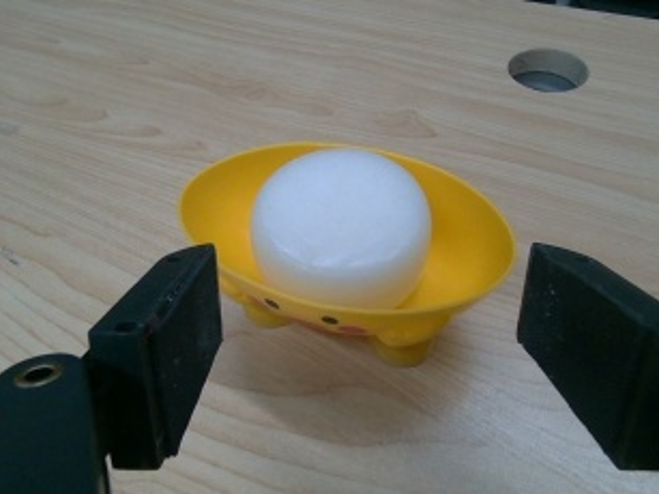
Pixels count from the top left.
**Question:** Can you confirm whether the white ball at (x=340, y=218) is wider than 100 mm?
**Answer:** Nope.

**Question:** Pretend the robot grabs the yellow bowl at (x=473, y=245) and brings it to the white ball at (x=340, y=218). Does the gripper carry it left or right in the frame?
**Answer:** Left.

